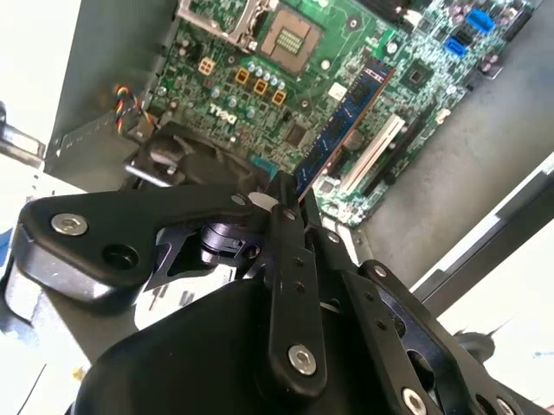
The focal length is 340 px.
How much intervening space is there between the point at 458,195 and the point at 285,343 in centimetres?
24.4

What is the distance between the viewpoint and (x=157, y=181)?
19.8 centimetres

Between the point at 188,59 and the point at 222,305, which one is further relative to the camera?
the point at 188,59

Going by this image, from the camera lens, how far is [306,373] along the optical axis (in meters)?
0.061

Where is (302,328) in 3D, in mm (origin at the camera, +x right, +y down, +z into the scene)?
(5, 25, 69)

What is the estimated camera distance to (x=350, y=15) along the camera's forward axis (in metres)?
0.278

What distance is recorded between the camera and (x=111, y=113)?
25.5cm

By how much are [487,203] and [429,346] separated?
0.580 ft

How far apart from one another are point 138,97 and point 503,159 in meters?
0.298

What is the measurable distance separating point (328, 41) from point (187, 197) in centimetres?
24.3

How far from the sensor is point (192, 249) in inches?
4.16

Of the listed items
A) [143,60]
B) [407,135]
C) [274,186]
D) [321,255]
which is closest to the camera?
[321,255]

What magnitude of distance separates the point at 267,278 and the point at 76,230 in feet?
0.146

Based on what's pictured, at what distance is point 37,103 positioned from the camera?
17.8 centimetres

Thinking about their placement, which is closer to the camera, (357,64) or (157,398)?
(157,398)

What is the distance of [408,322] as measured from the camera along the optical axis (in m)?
0.100

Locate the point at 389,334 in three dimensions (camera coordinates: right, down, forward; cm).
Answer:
(2.6, 3.0, 7.9)

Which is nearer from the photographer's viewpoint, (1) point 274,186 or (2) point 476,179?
(1) point 274,186

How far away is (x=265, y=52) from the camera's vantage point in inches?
11.45

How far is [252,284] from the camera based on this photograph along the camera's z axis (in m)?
0.086

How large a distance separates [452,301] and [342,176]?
0.164m

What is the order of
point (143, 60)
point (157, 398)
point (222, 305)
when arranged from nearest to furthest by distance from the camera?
point (157, 398) < point (222, 305) < point (143, 60)

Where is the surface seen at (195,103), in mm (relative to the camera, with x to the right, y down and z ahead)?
(-75, -96, 316)
